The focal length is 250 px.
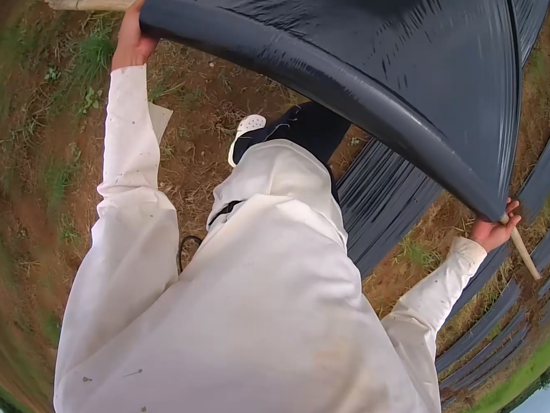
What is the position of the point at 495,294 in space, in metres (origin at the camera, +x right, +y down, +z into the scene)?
(2.485, 0.979, 1.933)

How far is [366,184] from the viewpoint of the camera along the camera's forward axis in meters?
1.297

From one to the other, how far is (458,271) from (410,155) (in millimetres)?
268

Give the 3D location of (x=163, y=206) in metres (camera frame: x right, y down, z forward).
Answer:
(-0.151, -0.001, 0.320)

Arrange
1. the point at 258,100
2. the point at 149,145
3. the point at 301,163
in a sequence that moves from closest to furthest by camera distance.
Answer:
the point at 149,145
the point at 301,163
the point at 258,100

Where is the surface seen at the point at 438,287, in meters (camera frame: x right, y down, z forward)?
(0.322, 0.159, 0.407)

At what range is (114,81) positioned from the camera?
287mm

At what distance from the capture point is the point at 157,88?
99.5 centimetres

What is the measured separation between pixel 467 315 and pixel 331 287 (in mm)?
2689

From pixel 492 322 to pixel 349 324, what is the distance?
11.562 ft

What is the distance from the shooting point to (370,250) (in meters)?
1.416

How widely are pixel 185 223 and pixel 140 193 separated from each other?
1247mm

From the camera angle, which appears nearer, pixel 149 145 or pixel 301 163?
pixel 149 145

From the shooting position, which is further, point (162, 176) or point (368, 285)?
point (368, 285)

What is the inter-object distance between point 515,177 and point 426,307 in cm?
190.7

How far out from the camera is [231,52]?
295 mm

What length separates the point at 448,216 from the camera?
1.587 metres

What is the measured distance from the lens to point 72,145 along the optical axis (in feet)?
3.950

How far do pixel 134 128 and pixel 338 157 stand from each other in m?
1.138

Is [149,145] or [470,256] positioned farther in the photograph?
[470,256]

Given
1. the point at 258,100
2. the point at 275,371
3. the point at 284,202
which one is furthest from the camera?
the point at 258,100

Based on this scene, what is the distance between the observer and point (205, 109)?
1.130 m

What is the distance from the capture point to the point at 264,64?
0.301m
